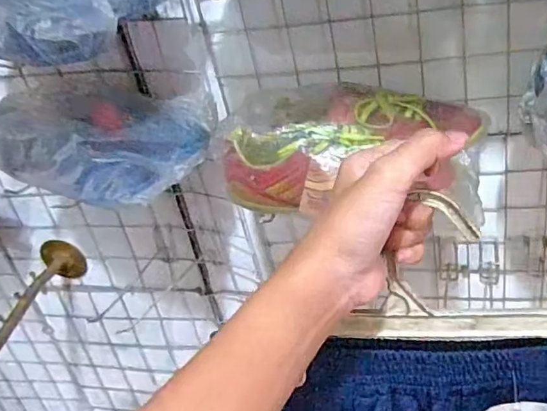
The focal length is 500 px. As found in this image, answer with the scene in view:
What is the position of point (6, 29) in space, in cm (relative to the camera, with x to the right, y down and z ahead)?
(-21.0, -14.5, 46.0)

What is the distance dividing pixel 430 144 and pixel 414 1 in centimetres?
34.2

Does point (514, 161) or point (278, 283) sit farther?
point (514, 161)

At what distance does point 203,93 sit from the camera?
0.645 m

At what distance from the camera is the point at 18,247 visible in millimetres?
908

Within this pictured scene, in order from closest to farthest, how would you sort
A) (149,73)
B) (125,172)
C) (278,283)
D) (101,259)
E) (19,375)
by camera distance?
(278,283)
(125,172)
(149,73)
(101,259)
(19,375)

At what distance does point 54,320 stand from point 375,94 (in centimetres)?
74.8

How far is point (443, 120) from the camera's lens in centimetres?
50.0

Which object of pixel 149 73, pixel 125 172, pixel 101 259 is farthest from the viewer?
pixel 101 259

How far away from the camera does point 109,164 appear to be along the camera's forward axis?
0.546 m

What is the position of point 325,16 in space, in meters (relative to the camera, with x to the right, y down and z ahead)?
(0.061, -0.214, 0.563)

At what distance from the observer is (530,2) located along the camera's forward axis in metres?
0.484

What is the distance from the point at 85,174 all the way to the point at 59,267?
1.331 feet

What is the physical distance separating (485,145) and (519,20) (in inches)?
6.05

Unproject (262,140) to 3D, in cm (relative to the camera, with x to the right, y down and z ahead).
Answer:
(-0.6, -6.2, 48.1)

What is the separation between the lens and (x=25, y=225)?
87.9 cm

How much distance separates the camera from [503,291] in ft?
2.213

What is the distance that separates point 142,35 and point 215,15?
9.1 centimetres

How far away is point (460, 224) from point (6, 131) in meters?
0.498

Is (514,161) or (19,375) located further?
(19,375)

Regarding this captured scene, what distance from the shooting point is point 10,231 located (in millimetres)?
894

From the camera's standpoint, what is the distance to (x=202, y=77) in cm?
63.9
